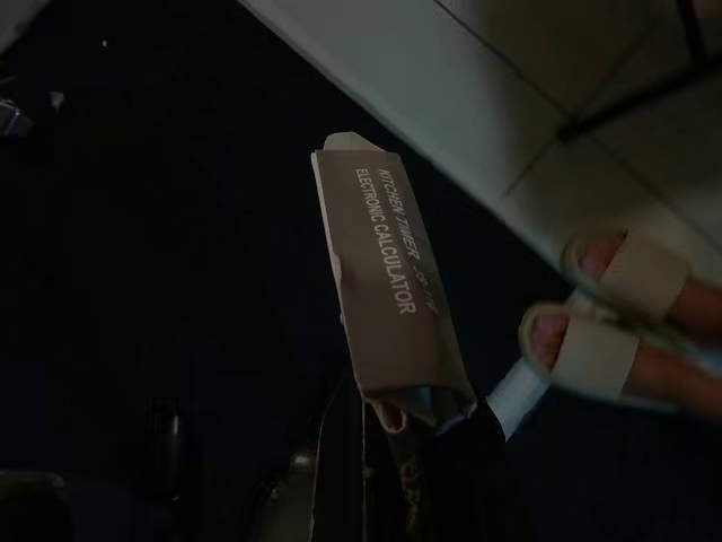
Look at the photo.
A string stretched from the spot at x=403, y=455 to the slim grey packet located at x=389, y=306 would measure two centimetres.
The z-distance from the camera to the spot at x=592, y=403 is sixty-two centimetres.
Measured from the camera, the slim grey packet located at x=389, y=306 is seven centimetres away.
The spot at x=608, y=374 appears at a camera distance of fifty-nine centimetres.
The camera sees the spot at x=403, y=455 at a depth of seven centimetres.
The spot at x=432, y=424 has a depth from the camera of seven centimetres.
